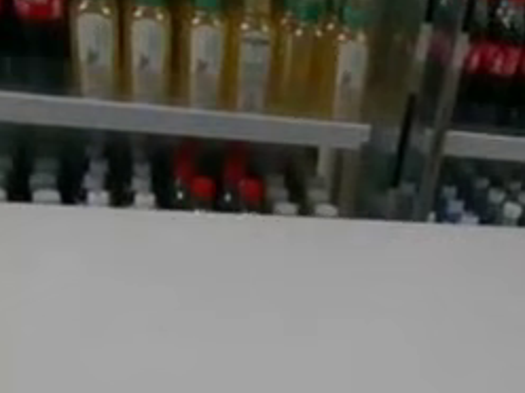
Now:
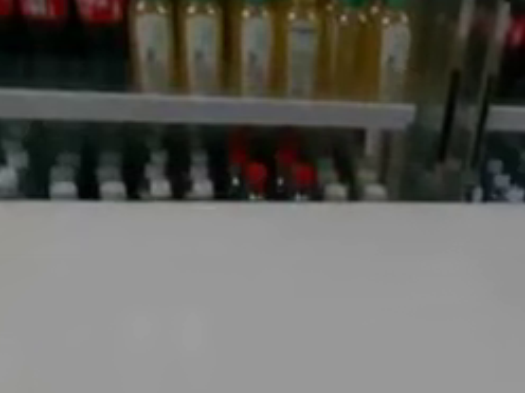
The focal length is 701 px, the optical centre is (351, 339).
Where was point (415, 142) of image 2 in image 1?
[369, 163]
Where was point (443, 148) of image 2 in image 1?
[397, 171]
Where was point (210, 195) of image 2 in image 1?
[152, 205]
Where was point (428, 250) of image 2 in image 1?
[386, 269]
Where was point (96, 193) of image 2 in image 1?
[27, 199]
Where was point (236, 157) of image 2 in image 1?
[181, 170]
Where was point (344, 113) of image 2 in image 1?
[296, 129]
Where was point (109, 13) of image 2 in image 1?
[48, 10]
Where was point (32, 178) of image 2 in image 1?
out of view
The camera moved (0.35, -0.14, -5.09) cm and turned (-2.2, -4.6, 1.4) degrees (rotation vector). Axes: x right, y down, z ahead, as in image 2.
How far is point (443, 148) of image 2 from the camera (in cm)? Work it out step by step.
Match in image 1: (397, 171)
Lens distortion: small
Without the rotation = (397, 171) rotated by (2.2, 4.6, -1.4) degrees = (450, 139)
Shift in y = 139 - 148 = -9 px, too small to triangulate
Depth: about 105.5 cm
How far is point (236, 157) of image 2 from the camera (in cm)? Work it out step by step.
Match in image 1: (181, 170)
Lens distortion: small
Without the rotation = (181, 170) rotated by (2.2, 4.6, -1.4) degrees = (234, 148)
Shift in y = 148 - 157 = -9 px, too small to triangulate
Depth: about 115.2 cm
